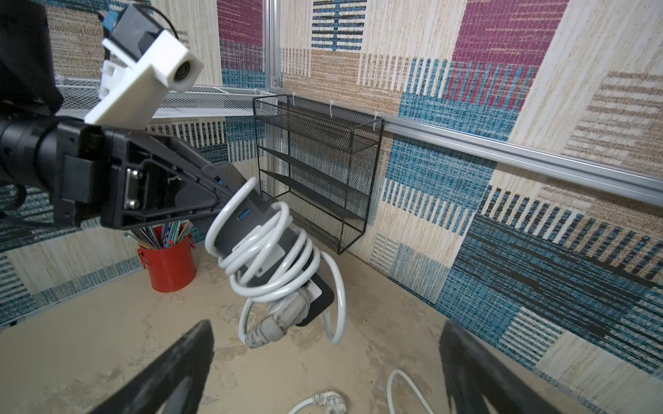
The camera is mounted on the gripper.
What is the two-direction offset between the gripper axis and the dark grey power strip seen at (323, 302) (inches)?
left by 0.2 and down by 3.1
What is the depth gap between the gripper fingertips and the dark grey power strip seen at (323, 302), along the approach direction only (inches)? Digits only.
3.5
